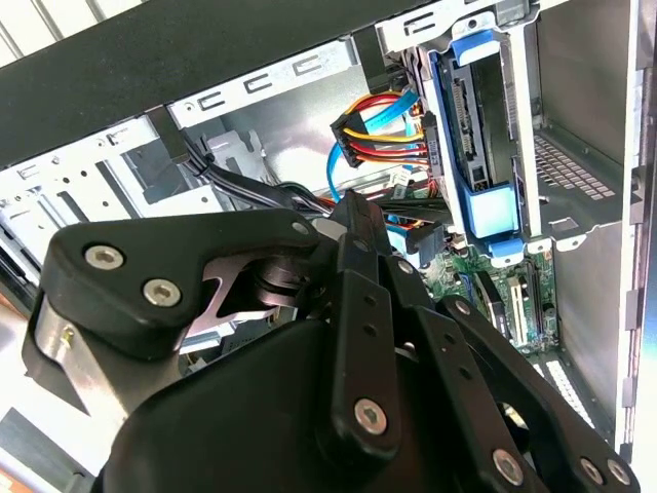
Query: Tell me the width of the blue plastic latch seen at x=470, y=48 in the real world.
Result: 10 millimeters
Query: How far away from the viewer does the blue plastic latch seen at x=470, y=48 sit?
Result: 166 millimeters
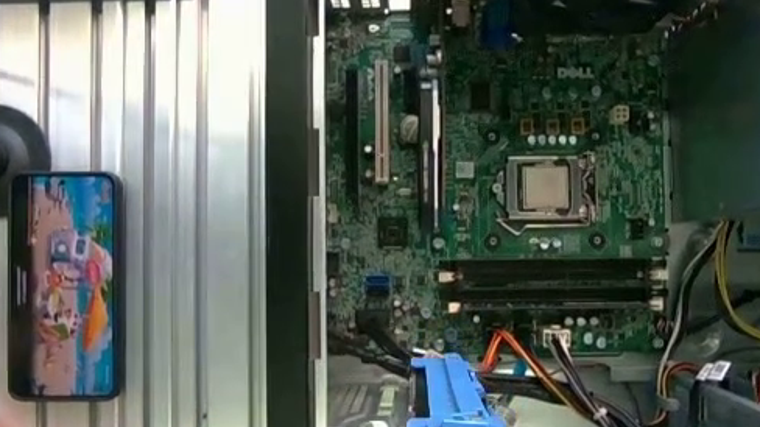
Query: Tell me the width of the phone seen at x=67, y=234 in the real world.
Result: 81 millimeters
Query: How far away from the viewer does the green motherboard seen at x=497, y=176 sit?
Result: 439 millimeters
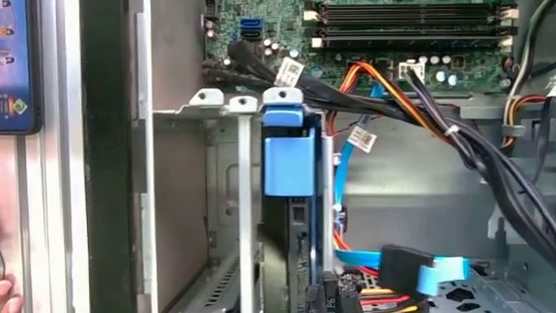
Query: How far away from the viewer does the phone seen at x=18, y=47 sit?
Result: 322 millimeters
